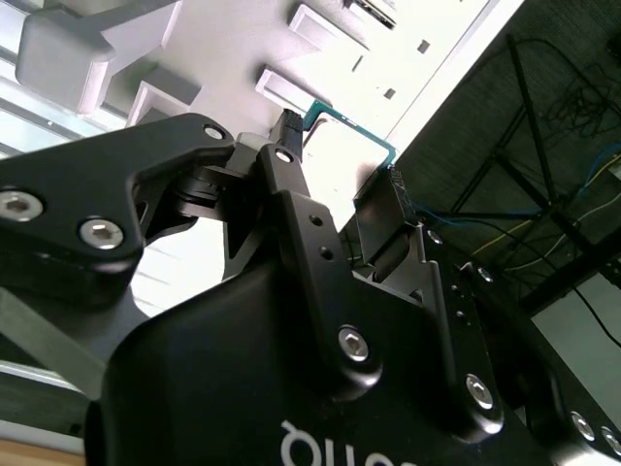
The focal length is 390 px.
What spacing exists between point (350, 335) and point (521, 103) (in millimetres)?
1322

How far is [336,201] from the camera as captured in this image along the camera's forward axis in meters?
0.16

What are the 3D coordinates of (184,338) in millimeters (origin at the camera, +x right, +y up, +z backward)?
(-20, -17, -61)

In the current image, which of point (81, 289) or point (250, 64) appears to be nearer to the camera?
point (81, 289)

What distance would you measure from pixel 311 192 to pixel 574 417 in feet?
0.36

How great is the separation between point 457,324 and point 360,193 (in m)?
0.08

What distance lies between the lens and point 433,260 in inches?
4.39

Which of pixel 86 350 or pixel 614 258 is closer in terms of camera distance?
pixel 86 350

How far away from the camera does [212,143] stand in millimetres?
104

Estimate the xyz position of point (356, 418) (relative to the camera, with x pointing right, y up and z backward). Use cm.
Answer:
(0.8, -3.2, -6.5)

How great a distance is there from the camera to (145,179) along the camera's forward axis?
8.2 cm

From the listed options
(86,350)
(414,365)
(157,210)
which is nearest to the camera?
(86,350)

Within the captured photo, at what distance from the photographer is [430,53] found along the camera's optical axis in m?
0.28

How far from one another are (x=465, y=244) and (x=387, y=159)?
4.569 ft

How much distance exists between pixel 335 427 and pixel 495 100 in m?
1.29

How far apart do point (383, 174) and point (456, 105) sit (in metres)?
1.13

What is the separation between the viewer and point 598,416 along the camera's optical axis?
0.307 ft

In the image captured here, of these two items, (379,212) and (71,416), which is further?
(71,416)

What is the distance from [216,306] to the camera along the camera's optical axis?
0.226 feet

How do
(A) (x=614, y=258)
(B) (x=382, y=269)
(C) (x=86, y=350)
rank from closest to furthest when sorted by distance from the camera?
(C) (x=86, y=350) < (B) (x=382, y=269) < (A) (x=614, y=258)

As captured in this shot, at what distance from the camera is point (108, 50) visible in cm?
14.9

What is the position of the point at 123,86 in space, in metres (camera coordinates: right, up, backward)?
(-0.138, 0.108, -0.285)

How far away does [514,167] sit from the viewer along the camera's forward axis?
1.15 meters
